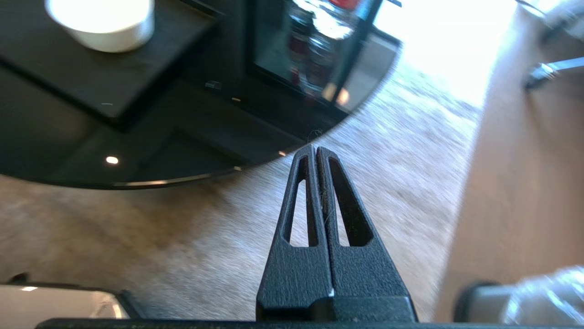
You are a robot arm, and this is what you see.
How far into the scene is the tray at column 68, row 77, counting from the camera in mm? Format: JSON
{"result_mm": 390}
Using depth, how far is the dish at column 102, row 23 from point column 208, row 144 in mm? Format: JSON
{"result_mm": 214}
Check which of the dish at column 102, row 23 and point column 430, row 303 is farther from the camera. Format: JSON
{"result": "point column 430, row 303"}
How far is the tray at column 68, row 77 away from point column 430, row 303 in mm? Format: JSON
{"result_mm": 924}
Is point column 479, row 282 located more distant from the camera compared to point column 383, row 62? Format: JSON
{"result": true}
Depth estimate for point column 149, row 172, please. (Unit: mm) Format: JSON
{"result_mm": 363}
Find the depth of point column 175, row 71. (Unit: mm) Format: JSON
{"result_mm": 430}
